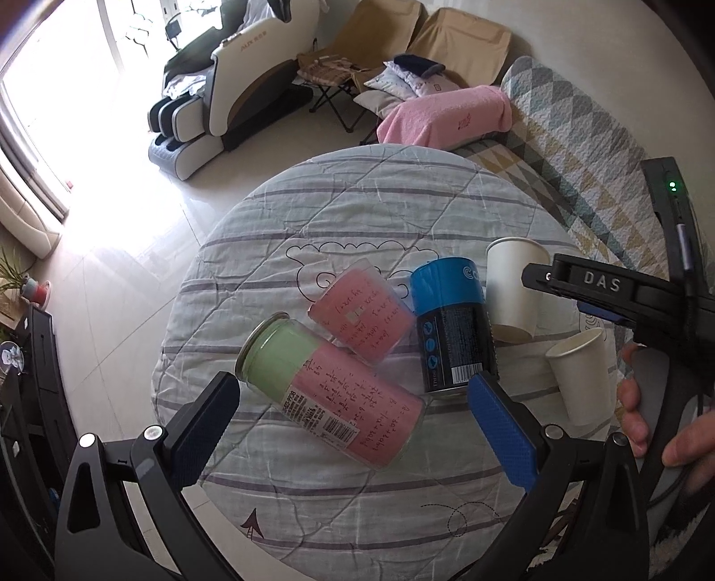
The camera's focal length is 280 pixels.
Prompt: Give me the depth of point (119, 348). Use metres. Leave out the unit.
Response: 0.928

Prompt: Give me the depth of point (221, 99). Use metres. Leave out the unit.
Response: 1.053

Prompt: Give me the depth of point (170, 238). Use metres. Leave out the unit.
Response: 1.171

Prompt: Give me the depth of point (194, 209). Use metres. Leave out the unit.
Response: 1.242

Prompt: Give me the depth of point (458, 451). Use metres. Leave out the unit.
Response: 0.208

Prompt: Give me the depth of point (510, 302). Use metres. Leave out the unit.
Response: 0.216

